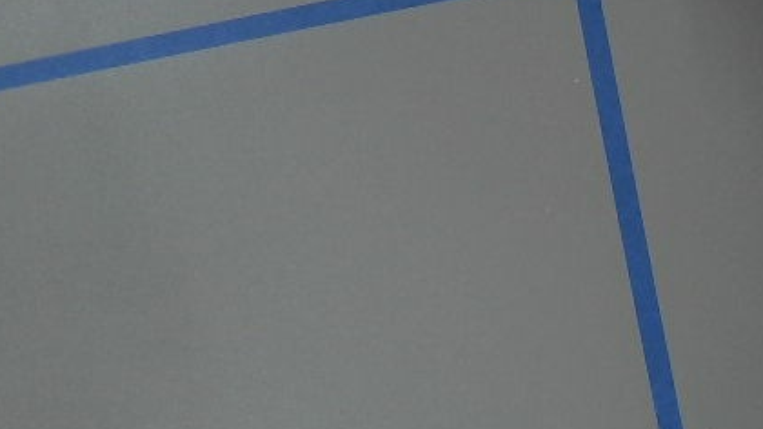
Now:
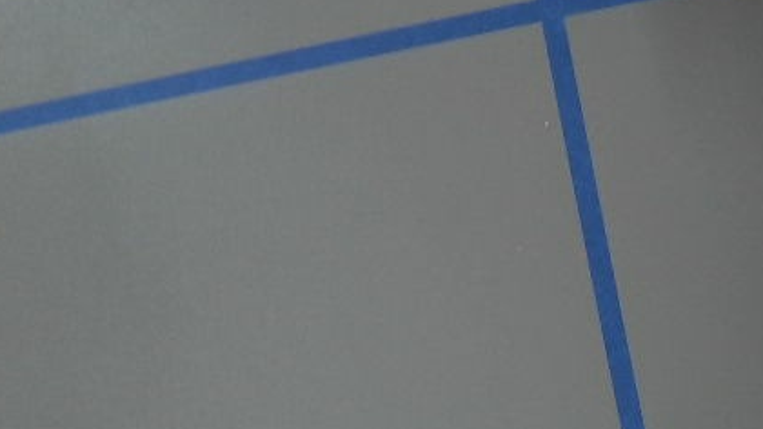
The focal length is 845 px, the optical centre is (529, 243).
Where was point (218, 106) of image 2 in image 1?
[238, 61]
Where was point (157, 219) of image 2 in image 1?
[175, 177]
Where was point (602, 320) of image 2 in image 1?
[632, 285]
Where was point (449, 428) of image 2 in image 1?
[475, 393]
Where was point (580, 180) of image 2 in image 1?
[611, 140]
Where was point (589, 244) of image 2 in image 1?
[620, 206]
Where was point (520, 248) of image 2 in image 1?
[549, 210]
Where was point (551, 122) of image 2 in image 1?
[581, 80]
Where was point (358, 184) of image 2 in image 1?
[382, 143]
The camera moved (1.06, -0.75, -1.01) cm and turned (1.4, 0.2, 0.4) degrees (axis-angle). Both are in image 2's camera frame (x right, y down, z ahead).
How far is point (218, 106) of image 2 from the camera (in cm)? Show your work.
In image 1: (238, 61)
Lens distortion: small
With the camera's turn undone = (238, 61) rotated by (-1.4, -0.2, -0.4) degrees = (235, 84)
Disparity in y = 84 - 106 = -22 px
Pixels from centre = 84 - 243 = -159 px
Depth = (focal length · move down - pixels from centre · move ahead) / disparity = (845 · (-0.75) - (-159) · (-1.01)) / (-22) = (-633.75 - 160.59) / (-22) = -794.34 / (-22) = 36.1 cm
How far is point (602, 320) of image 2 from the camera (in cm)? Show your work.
In image 1: (632, 285)
Lens distortion: small
With the camera's turn undone = (632, 285) rotated by (-1.4, -0.2, -0.4) degrees = (630, 305)
Disparity in x = 630 - 602 = 28 px
Pixels from centre = 630 - 529 = 101 px
Depth = (focal length · move right - pixels from centre · move ahead) / disparity = (845 · 1.06 - 101 · (-1.01)) / 28 = (895.7 - (-102.01)) / 28 = 997.71 / 28 = 35.6 cm
